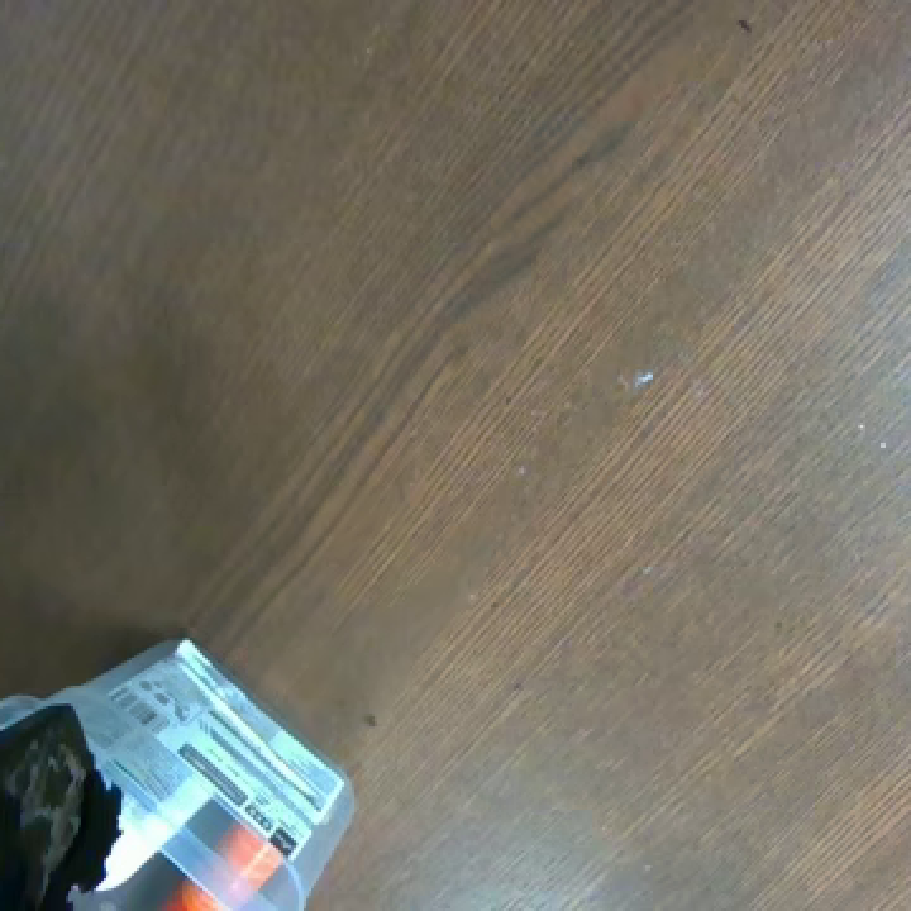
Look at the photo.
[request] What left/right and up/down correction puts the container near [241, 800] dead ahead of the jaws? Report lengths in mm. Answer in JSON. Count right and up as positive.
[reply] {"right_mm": -88, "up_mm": -166}
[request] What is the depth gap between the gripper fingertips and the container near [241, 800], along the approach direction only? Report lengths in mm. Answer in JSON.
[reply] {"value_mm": 144}
